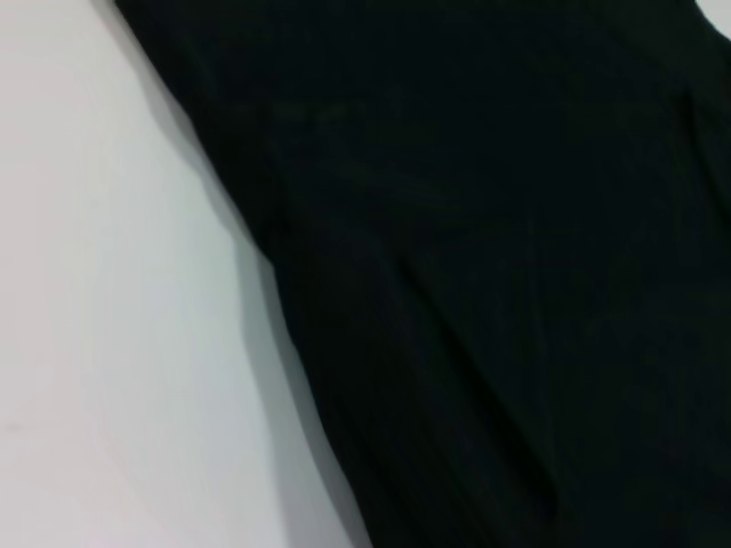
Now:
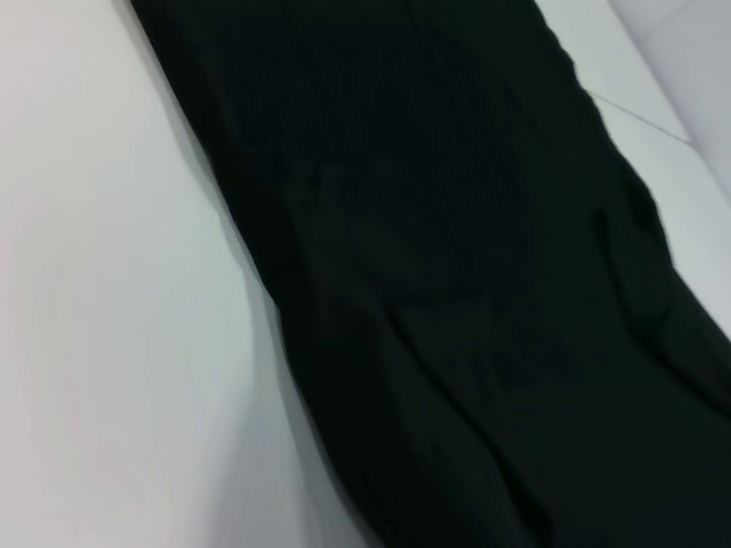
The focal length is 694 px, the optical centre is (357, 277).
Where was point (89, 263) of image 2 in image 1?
[223, 357]
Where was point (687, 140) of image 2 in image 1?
out of view
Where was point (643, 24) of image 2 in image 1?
out of view
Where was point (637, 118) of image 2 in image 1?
out of view
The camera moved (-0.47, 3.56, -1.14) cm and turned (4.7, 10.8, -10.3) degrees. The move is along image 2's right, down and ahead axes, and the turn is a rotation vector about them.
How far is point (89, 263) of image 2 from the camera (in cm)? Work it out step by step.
Match in image 1: (223, 357)
Lens distortion: small
With the camera's turn undone = (223, 357) rotated by (-4.7, -10.8, 10.3) degrees = (60, 382)
Shift in y = 382 - 263 = 119 px
Pixels from centre = 382 - 277 = 105 px
Depth = (focal length * move down - pixels from centre * move ahead) / shift = (694 * 3.56 - 105 * (-1.14)) / 119 = (2470.64 - (-119.7)) / 119 = 2590.34 / 119 = 21.8 cm
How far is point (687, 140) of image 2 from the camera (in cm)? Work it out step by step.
Match in image 1: out of view, so can't triangulate
Depth by eye ~ 88.7 cm
